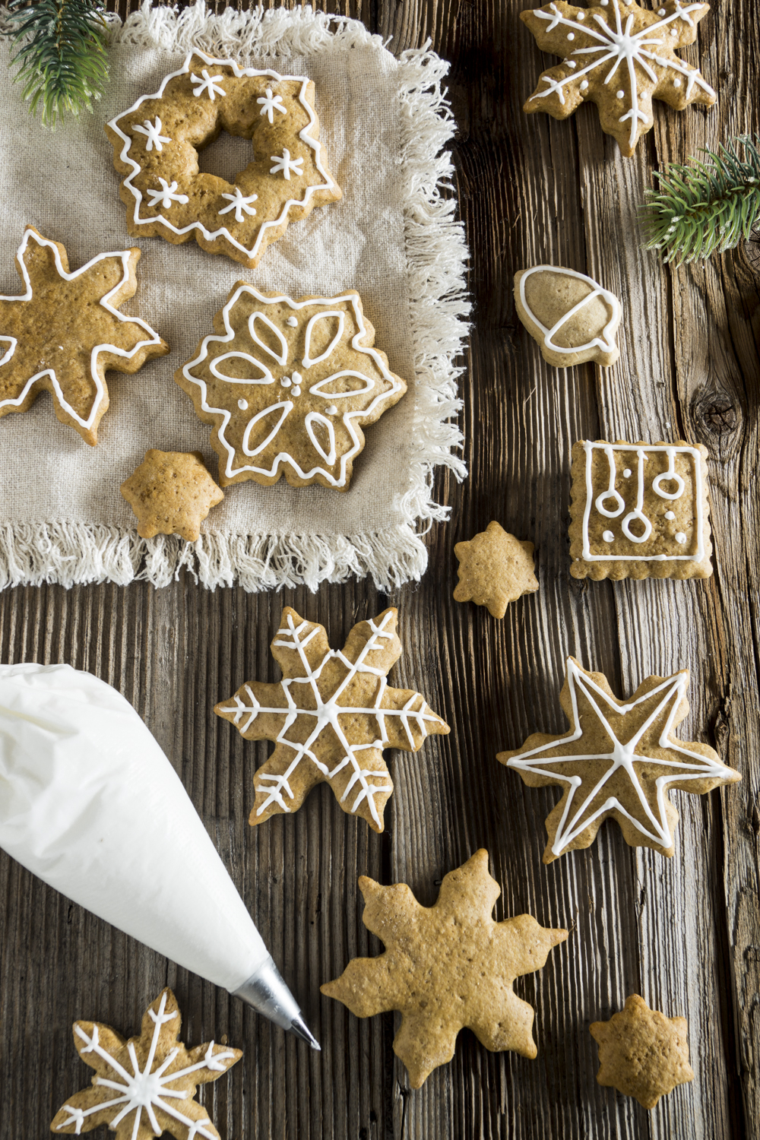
**Question:** What's the depth to the square gingerbread cookie @ (639,511)? Answer in inches.
**Answer:** 13.0 in.

**Question:** Distance from camera to the snowflake-shaped gingerbread cookie @ (207,195): does it exceed 19 in? (yes/no)
**Answer:** No.

**Question:** How far away from the viewer does the point at (643,305) sit? Answer in inches.
**Answer:** 13.9 in.

**Question:** Need the farther of the point at (7,692) and the point at (138,629) from the camera.
**Answer:** The point at (138,629).

